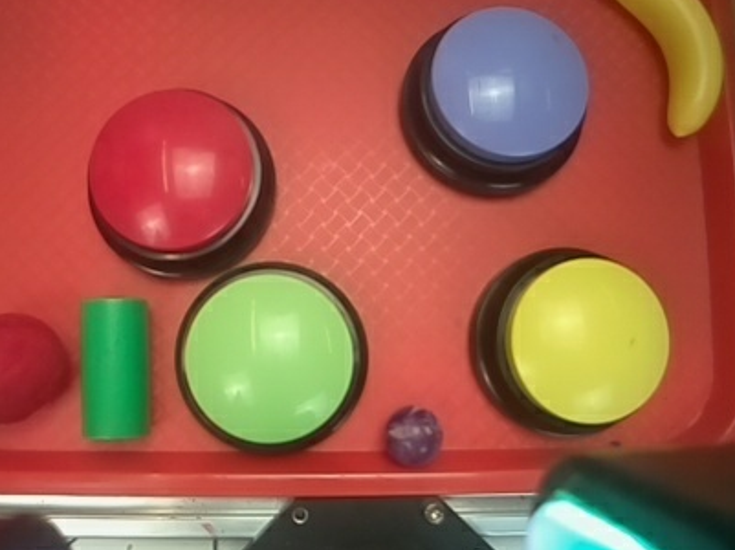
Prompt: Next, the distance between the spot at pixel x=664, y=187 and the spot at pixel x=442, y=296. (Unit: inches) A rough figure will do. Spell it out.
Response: Five inches

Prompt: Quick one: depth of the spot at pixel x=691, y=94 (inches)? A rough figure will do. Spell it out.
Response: Twelve inches

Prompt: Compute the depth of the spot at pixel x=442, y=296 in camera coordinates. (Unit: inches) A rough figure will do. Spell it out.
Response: Eleven inches

